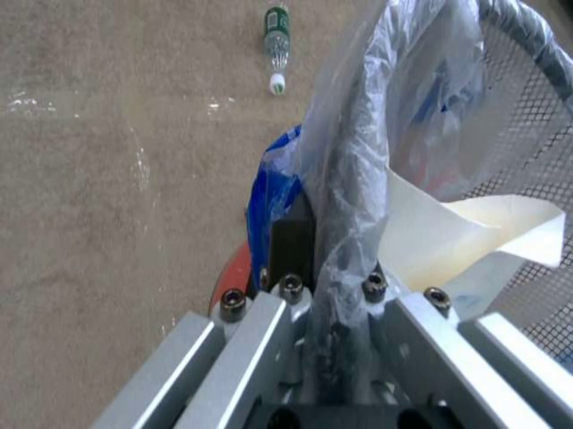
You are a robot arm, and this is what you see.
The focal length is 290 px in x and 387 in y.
i need the depth for the small green-labelled bottle located at column 277, row 47
Roughly is fine.
=> 64 centimeters
i need the depth for the spot at column 33, row 19
Roughly is fine.
=> 49 centimeters
i need the depth for the spot at column 82, row 297
Roughly is fine.
=> 39 centimeters
i need the depth for the spot at column 46, row 358
Roughly is fine.
=> 35 centimeters
i need the depth for the spot at column 448, row 45
Roughly is fine.
=> 13 centimeters
i need the depth for the spot at column 24, row 382
Roughly is fine.
=> 34 centimeters
Out of the spot at column 440, row 136 and the spot at column 92, row 224, which is closer in?
=> the spot at column 440, row 136
Roughly how far is the spot at column 24, row 382 from the small green-labelled bottle located at column 277, row 47 in the actual scene? Roughly is fine.
=> 59 centimeters
